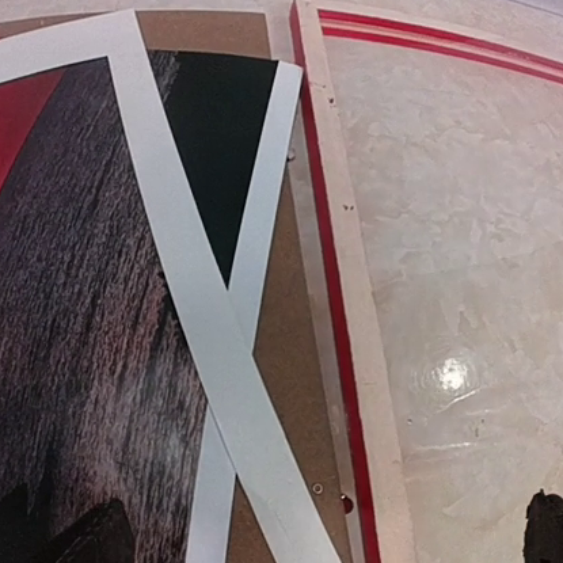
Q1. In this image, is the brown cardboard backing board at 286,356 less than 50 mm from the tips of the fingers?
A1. No

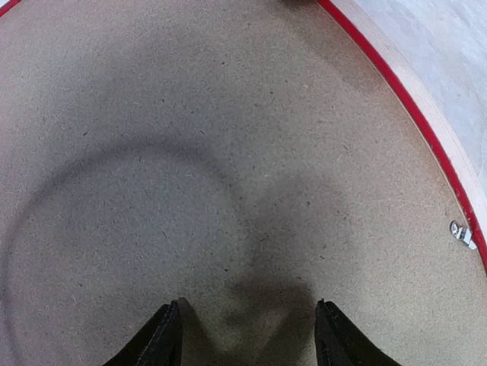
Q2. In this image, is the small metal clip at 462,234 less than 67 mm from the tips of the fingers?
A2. No

